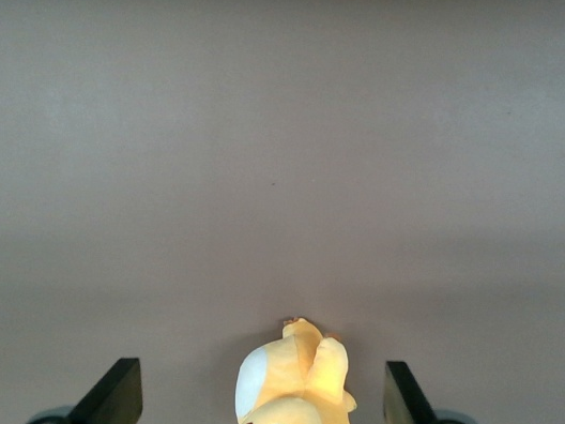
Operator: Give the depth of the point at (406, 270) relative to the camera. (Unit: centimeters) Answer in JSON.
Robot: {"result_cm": 52.8}
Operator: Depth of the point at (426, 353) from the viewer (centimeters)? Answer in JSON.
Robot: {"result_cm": 54.0}
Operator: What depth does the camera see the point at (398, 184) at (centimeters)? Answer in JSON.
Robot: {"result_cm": 51.7}
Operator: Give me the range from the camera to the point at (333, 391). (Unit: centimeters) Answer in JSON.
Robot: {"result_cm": 49.3}
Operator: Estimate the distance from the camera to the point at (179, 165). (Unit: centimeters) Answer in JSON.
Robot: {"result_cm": 52.8}
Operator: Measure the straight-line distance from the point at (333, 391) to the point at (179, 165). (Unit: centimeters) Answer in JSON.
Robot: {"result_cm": 32.7}
